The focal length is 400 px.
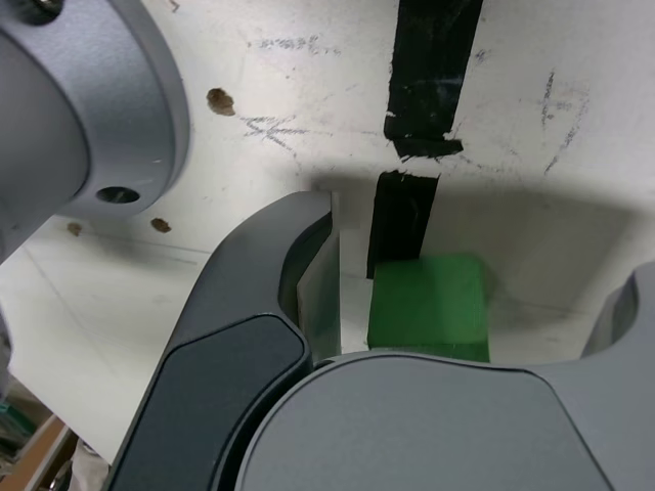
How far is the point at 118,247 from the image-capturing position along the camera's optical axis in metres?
0.19

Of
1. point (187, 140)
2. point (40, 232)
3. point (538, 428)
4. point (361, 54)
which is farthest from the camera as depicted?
point (40, 232)

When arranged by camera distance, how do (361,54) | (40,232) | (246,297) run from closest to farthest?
1. (246,297)
2. (361,54)
3. (40,232)

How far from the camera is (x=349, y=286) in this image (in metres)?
0.18

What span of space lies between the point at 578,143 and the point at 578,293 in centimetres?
6.7

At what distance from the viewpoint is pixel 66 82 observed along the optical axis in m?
0.12

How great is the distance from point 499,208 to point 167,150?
0.11m

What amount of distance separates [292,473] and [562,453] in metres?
0.03

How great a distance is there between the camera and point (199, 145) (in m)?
0.14

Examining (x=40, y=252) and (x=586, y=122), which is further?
(x=40, y=252)

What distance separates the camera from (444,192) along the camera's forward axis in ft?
0.44

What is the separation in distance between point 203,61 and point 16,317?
25.4 centimetres

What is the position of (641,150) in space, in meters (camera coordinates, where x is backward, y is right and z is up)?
(-0.111, 0.089, 0.027)

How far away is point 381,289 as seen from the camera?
0.479 feet

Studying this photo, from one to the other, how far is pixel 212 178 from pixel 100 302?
0.14m

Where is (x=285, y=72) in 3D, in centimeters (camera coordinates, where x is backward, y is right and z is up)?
(-11.5, -1.1, 5.0)

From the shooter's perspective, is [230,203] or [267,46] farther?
[230,203]

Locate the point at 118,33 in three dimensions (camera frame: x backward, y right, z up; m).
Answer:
(-0.106, -0.055, 0.057)

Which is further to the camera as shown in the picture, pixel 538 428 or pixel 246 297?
pixel 246 297

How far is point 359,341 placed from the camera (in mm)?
208

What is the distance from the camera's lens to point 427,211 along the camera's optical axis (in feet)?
0.46

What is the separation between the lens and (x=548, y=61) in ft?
0.33
